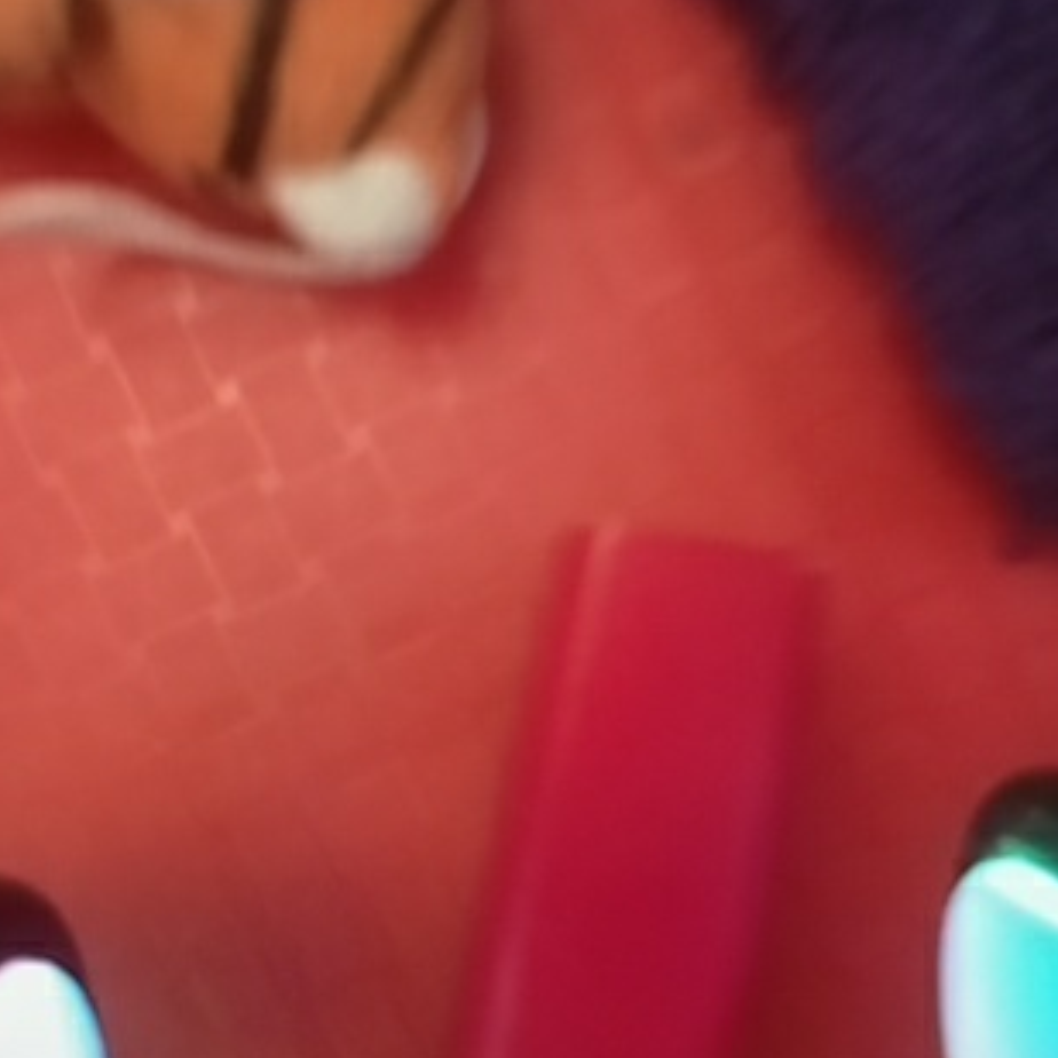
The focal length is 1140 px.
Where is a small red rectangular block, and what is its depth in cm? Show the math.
Position in the image: (630, 898)
Edges: (493, 928), (748, 981)
Apparent size = √((748 − 493)² + (981 − 928)²) = 260 px
Real size ≈ 1.6 cm
Distance = focal length × real size / apparent size = 1140 × 1.6 / 260 = 7.0 cm
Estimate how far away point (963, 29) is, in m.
0.083
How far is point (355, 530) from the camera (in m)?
0.095
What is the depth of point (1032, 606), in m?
0.095
